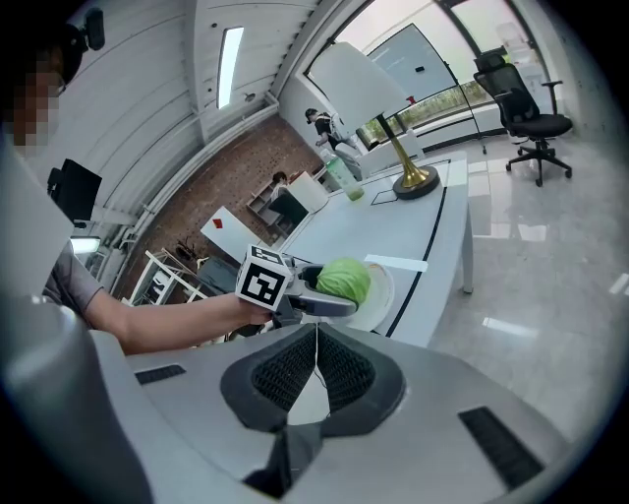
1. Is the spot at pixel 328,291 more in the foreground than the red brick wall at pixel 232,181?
Yes.
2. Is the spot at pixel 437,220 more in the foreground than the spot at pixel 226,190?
Yes.
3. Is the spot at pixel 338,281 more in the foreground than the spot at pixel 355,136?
Yes.
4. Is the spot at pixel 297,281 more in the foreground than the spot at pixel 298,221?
Yes.
